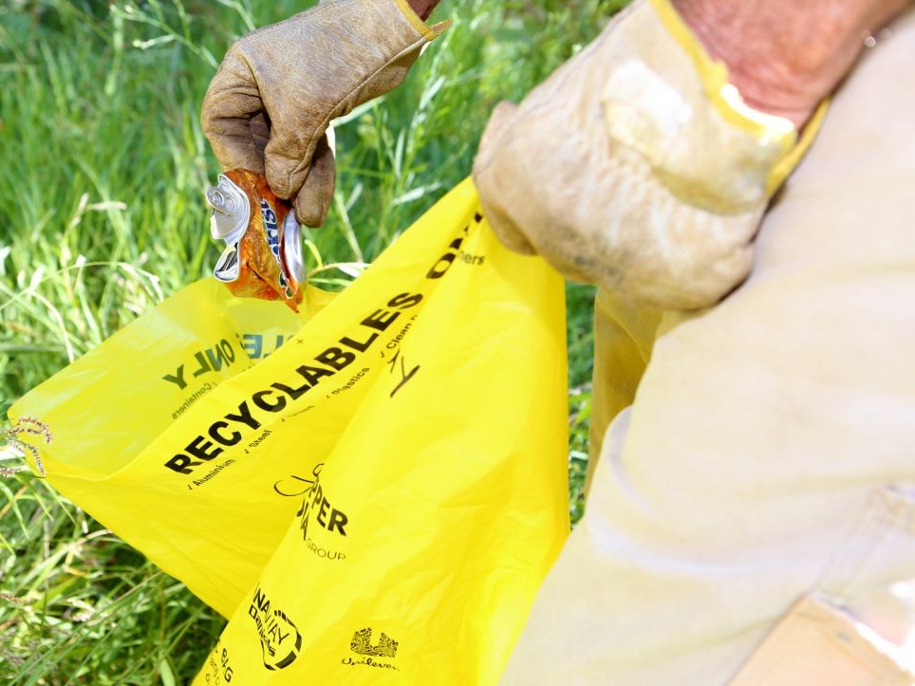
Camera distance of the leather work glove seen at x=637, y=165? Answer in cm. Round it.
84 cm
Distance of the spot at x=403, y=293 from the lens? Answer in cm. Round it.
105 cm
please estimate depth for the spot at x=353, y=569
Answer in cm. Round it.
103 cm
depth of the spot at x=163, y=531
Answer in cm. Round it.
116 cm
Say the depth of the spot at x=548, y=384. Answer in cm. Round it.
102 cm
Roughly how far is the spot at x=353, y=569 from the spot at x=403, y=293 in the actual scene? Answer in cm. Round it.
19 cm
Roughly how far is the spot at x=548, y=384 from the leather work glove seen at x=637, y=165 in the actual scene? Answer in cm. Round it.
22 cm
